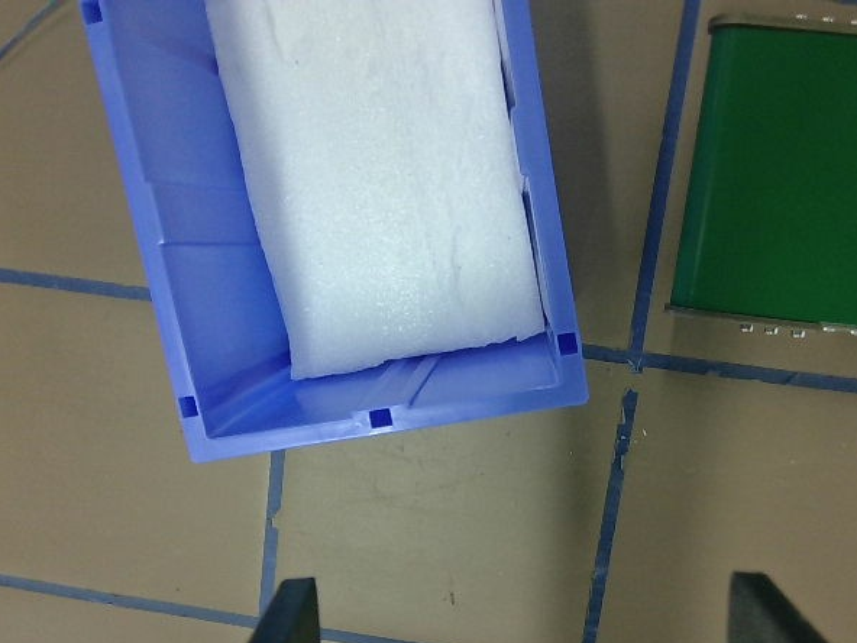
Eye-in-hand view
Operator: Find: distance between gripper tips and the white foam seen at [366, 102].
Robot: 13.1 inches.
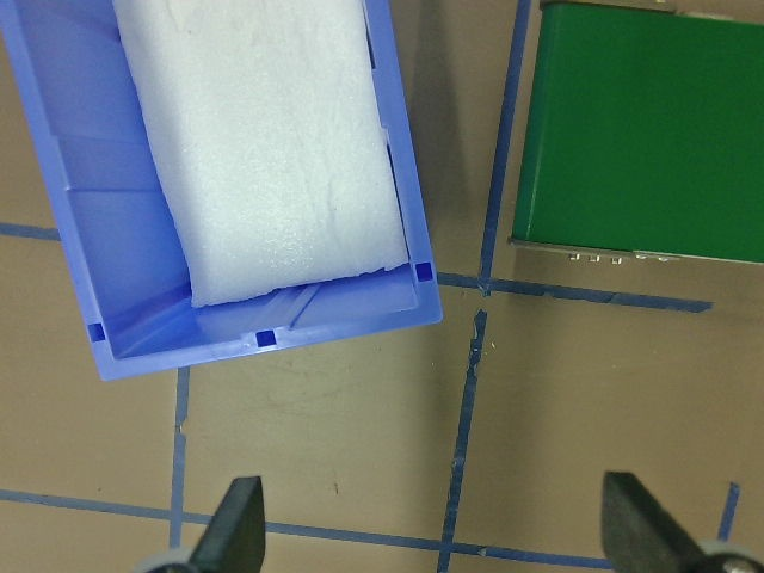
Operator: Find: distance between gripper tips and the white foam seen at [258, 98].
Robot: 12.7 inches.
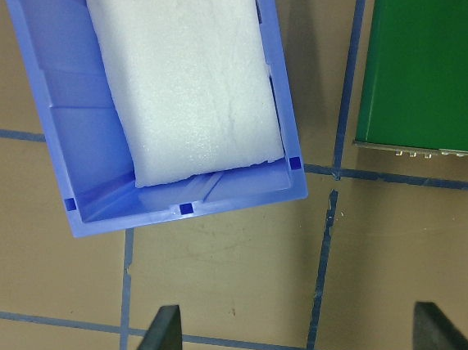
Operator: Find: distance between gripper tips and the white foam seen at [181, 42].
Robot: 12.7 inches.
